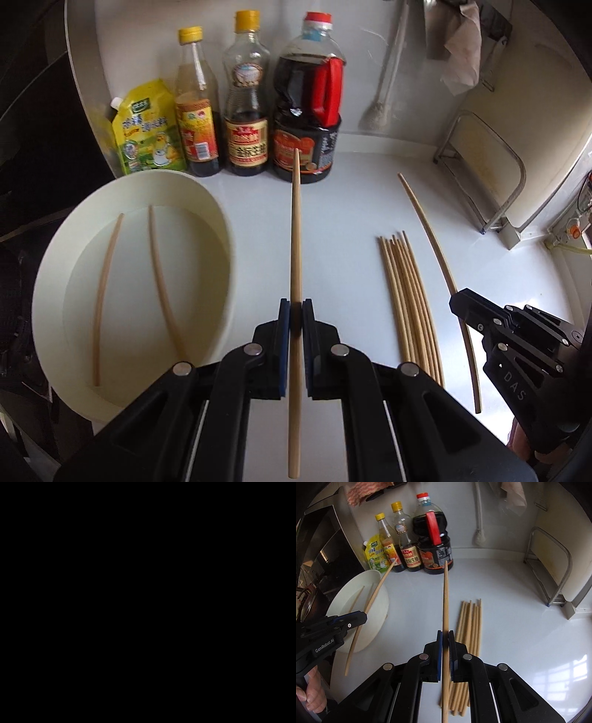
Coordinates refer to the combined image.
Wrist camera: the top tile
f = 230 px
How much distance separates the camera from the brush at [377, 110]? 34.1 centimetres
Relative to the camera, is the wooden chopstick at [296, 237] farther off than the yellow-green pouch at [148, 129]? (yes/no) no
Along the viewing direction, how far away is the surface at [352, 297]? 25.7 centimetres
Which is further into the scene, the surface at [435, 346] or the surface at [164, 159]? the surface at [164, 159]
